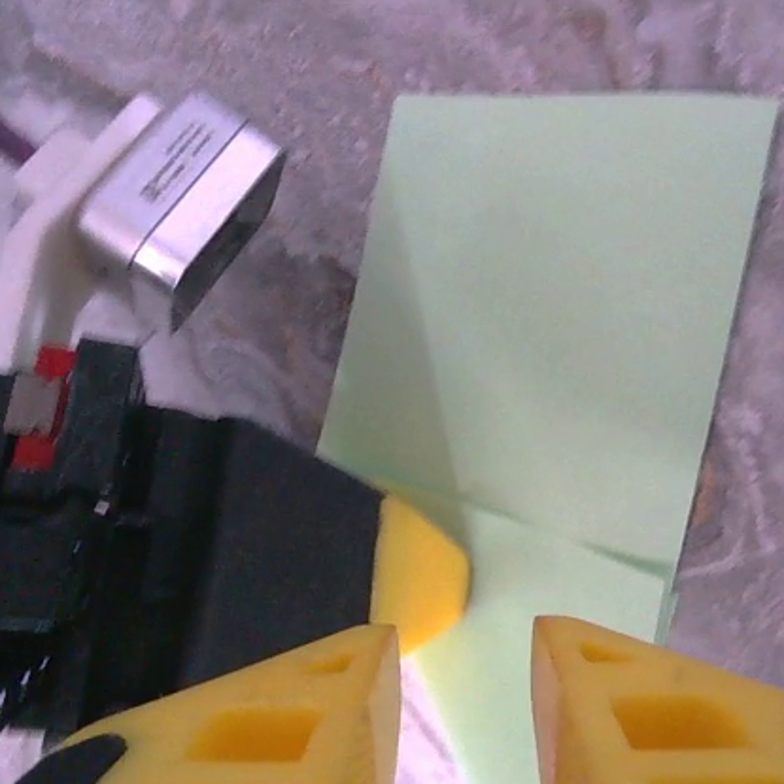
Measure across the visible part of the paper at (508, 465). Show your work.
Real size ~ 15.8 cm
Edges: (450, 742), (587, 95)
Size in the image = sqrt((587 - 450)**2 + (742 - 95)**2) = 661 px
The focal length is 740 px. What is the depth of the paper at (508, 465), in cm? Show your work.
Distance from the camera = focal length * real size / size in the image = 740 * 15.8 / 661 = 17.7 cm
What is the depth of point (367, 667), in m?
0.08
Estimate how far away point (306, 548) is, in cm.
14.1
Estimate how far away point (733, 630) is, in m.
0.15
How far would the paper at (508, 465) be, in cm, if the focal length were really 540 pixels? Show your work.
Distance from the camera = focal length * real size / size in the image = 540 * 15.8 / 661 = 12.9 cm
